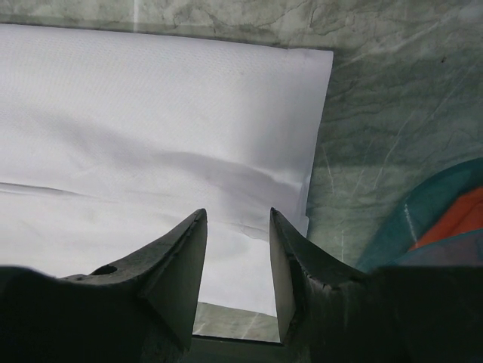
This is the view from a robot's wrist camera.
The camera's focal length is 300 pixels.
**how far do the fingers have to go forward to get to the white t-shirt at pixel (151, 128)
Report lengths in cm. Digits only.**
5.0

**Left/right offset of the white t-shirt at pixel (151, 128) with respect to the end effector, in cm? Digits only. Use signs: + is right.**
-5.1

